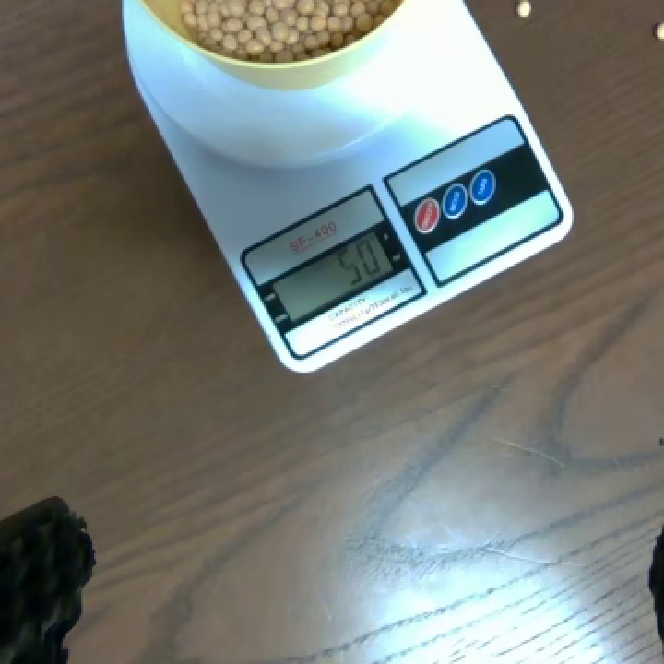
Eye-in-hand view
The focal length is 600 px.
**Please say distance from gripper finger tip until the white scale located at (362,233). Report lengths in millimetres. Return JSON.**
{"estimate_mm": 192}

